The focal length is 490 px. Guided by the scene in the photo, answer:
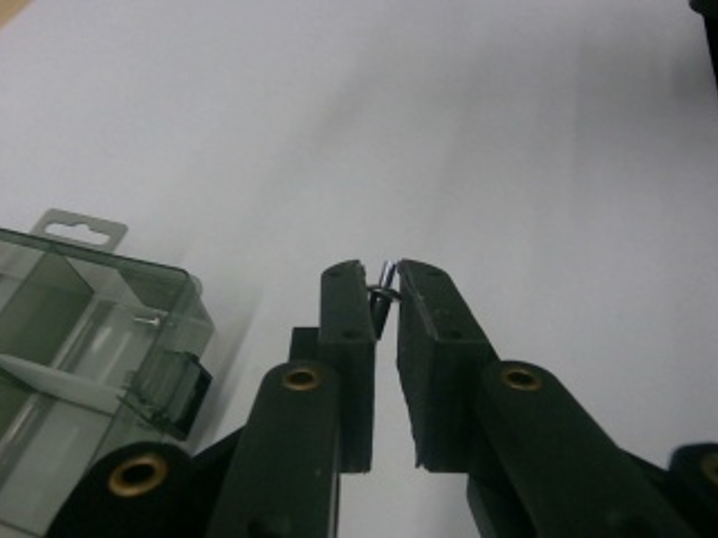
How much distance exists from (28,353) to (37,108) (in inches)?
7.78

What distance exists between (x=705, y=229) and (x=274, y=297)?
0.682 feet

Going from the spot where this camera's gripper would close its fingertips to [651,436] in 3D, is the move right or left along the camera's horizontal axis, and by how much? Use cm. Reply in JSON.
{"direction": "right", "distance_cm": 10.4}

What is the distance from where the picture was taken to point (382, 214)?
250 millimetres

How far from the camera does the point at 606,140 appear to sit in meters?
0.28

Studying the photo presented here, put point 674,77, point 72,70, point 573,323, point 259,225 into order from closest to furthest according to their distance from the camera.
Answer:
point 573,323, point 259,225, point 674,77, point 72,70

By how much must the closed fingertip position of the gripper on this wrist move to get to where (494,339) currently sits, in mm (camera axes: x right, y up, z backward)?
(52, -22, -95)

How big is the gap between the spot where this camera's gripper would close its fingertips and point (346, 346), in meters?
0.04

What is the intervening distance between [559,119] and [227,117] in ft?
0.65

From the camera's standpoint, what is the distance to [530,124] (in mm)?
284

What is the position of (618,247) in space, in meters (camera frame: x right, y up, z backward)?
(0.122, 0.010, -0.233)

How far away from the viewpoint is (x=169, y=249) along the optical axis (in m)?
0.24

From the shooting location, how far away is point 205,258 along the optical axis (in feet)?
0.78

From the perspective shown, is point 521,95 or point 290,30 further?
point 290,30

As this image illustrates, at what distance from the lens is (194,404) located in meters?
0.18

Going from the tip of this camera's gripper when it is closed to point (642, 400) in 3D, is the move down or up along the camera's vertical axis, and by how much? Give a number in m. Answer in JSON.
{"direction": "down", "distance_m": 0.044}

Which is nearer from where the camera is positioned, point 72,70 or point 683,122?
point 683,122

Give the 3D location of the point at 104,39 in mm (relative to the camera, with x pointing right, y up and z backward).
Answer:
(-191, 173, -356)

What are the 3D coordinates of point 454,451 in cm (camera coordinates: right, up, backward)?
(1.4, -2.6, -7.0)

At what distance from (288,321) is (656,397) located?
0.498 ft

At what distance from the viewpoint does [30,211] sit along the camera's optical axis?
258 millimetres

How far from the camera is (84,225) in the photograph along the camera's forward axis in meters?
0.21

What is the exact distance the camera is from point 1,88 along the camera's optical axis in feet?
1.07

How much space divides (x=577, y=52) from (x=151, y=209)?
0.931ft

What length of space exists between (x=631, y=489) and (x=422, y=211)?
0.21 m

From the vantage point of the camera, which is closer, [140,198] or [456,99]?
[140,198]

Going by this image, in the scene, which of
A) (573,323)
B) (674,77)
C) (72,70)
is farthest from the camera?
(72,70)
